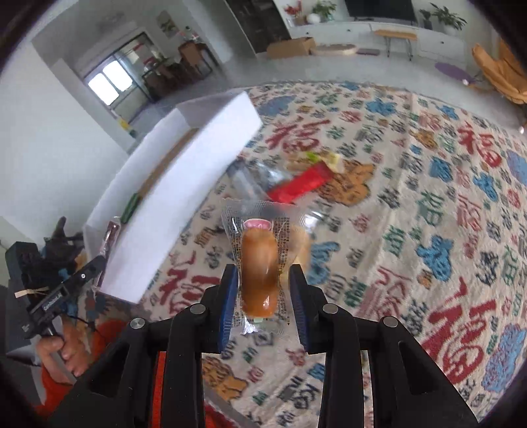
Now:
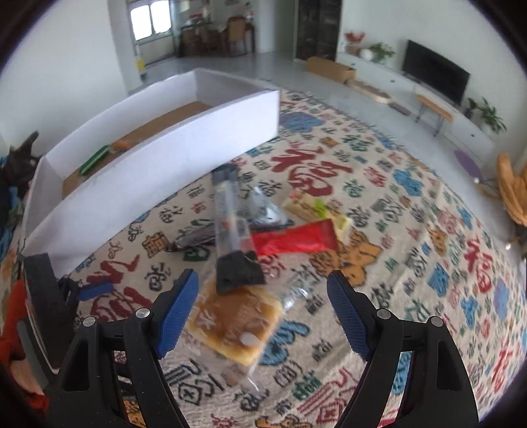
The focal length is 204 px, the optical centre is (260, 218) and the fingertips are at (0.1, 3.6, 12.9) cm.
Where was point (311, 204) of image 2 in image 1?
[304, 157]
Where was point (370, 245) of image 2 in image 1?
[363, 166]
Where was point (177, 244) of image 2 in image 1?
[220, 227]
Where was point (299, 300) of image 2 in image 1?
[321, 226]
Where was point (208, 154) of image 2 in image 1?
[217, 159]
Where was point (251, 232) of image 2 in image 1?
[268, 194]
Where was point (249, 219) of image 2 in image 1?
[263, 186]
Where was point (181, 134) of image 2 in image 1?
[190, 153]
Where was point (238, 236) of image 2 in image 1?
[258, 198]
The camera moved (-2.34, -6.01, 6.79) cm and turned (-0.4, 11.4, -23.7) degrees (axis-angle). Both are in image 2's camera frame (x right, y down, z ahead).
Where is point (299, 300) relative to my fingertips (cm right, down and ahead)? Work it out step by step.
Match in image 1: (321, 226)
Lens distortion: too large to triangulate
Depth by eye ≈ 20.7 cm
Right of the camera ≈ 4.2 cm
Down from the camera ≈ 9.0 cm
From the fingertips = (right, down, depth) - fingertips = (4.2, 9.0, 20.7) - (0.1, 3.6, 12.9) = (4.1, 5.4, 7.8) cm
Is that point where the fingertips would close? no
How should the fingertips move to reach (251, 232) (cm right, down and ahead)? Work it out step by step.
Match in image 1: (268, 194)
Lens distortion: small
Without the rotation = (268, 194) rotated by (0.4, -11.4, 23.7) degrees = (238, 189)
Shift in y = 189 - 232 = -43 px
Pixels from centre = 189 - 218 = -29 px
Depth = (focal length * move down - pixels from centre * move ahead) / shift = (204 * (-6.01) - (-29) * 6.79) / (-43) = (-1226.04 - (-196.91)) / (-43) = -1029.13 / (-43) = 23.9 cm
Right of the camera = (x - centre x) * depth / focal length = (251 - 260) * 23.9 / 204 = -1.1 cm
Down from the camera = (y - centre y) * depth / focal length = (232 - 218) * 23.9 / 204 = 1.6 cm
From the fingertips = (right, down, depth) - fingertips = (-1.1, 1.6, 23.9) - (0.1, 3.6, 12.9) = (-1.2, -2.0, 11.0) cm
Is that point where the fingertips would close? no
